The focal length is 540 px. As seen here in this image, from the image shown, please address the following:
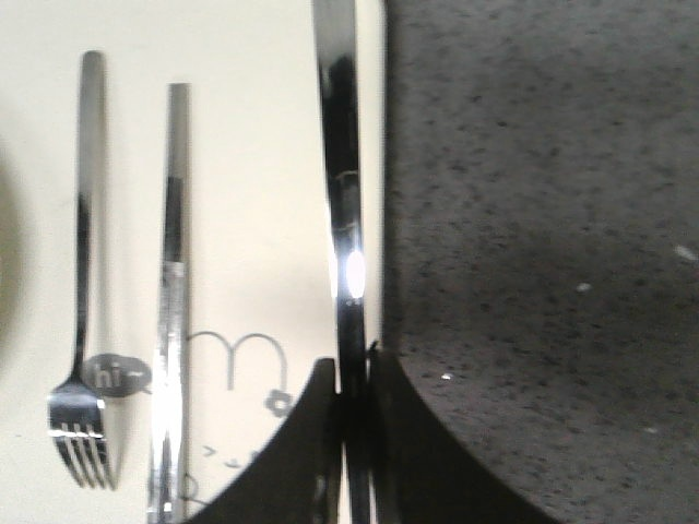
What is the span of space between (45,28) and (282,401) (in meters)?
0.193

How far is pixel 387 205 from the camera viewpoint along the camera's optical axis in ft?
0.705

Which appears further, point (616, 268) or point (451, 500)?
point (616, 268)

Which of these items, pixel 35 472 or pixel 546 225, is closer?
pixel 546 225

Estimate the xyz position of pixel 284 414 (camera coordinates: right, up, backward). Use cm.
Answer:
(-2.5, -6.6, -21.7)

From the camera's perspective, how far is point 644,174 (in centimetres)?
20.0

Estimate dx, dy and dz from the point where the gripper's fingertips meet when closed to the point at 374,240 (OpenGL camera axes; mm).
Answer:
(8, 35, -90)

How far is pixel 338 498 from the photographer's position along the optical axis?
0.073m

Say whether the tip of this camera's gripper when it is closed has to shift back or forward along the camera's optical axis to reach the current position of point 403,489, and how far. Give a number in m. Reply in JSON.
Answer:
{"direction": "back", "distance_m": 0.049}

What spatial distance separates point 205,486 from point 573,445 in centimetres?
14.5

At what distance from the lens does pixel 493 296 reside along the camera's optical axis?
0.207 meters

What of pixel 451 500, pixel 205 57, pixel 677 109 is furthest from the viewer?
pixel 205 57

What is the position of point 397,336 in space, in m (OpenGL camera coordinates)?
(0.020, -0.035, -0.212)

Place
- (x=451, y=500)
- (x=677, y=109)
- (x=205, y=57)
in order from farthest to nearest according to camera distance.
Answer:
(x=205, y=57) → (x=677, y=109) → (x=451, y=500)

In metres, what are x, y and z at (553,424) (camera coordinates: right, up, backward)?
(0.077, -0.065, -0.202)

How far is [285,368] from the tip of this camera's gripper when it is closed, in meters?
0.106

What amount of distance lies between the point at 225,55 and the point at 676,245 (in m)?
0.191

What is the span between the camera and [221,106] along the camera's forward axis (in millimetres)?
226

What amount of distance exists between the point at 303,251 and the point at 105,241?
3.43 inches

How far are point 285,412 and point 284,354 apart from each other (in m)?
0.023

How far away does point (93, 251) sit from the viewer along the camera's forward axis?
0.765 feet

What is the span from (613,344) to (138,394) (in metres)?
0.190

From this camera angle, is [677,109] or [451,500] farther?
[677,109]

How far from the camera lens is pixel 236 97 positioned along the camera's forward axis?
225mm

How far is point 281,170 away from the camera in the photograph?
0.725ft

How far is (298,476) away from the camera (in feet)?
0.235

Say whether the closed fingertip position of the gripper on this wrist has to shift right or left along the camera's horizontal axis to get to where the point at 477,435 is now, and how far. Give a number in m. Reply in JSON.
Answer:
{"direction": "right", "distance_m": 0.047}
